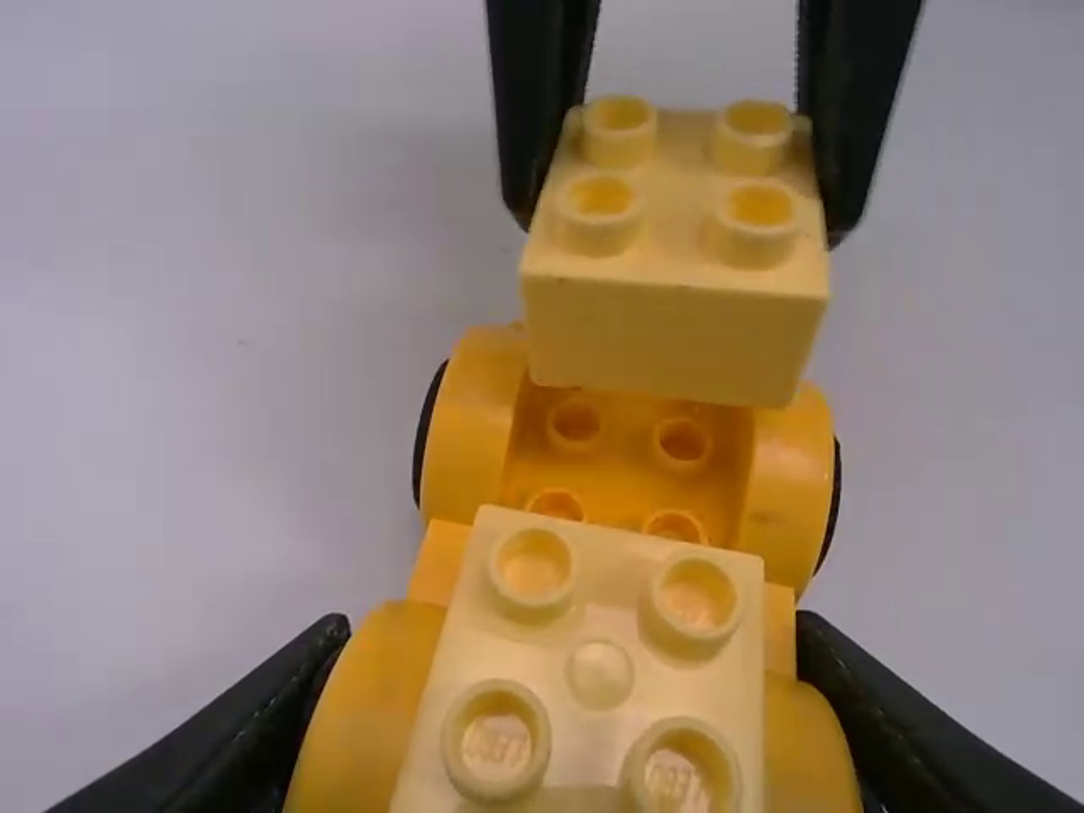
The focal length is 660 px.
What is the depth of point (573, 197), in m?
0.075
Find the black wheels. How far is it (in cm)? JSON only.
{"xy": [834, 515], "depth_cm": 9.6}
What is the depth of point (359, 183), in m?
0.180
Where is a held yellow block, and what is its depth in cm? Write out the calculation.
Position in the image: (669, 332)
Opposite edges: (526, 245), (827, 257)
Span in pixels = sqrt((827 - 526)**2 + (257 - 245)**2) = 301 px
Actual span ~ 3.2 cm
Distance = focal length * actual span / span in pixels = 660 * 3.2 / 301 = 7.0 cm
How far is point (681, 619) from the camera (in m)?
0.067
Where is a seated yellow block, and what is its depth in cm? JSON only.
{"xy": [597, 666], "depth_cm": 6.3}
